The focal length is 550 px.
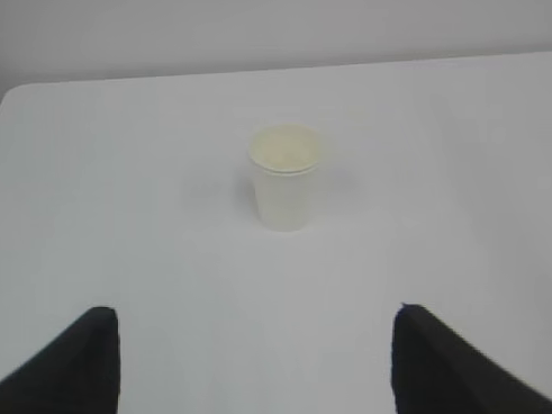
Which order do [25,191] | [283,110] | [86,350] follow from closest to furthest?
[86,350]
[25,191]
[283,110]

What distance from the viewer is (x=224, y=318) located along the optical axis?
0.481 meters

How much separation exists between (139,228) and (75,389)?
479 mm

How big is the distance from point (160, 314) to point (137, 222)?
12.1cm

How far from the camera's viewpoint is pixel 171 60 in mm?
784

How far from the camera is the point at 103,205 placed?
0.582 metres

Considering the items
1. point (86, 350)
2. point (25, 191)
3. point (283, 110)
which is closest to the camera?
point (86, 350)

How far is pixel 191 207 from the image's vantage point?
1.902ft

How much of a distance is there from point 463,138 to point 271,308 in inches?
12.92

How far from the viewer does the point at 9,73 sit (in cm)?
77.3

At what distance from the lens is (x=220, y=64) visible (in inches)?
31.38

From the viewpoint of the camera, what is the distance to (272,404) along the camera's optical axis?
426 mm

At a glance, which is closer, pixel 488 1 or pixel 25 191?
pixel 25 191

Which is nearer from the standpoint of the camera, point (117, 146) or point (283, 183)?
point (283, 183)

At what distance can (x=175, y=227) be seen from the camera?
0.558 metres

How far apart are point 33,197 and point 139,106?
194 mm

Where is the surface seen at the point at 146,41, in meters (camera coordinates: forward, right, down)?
(0.759, -0.179, -0.230)

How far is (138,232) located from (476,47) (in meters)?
0.565

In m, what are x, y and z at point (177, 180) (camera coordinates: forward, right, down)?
(0.612, -0.111, -0.030)

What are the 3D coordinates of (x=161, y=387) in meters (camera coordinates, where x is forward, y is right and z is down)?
(0.435, -0.090, 0.142)

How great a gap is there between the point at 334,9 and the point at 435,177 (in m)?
0.289

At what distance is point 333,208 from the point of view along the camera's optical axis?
0.578 metres

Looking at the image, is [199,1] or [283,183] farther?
[199,1]
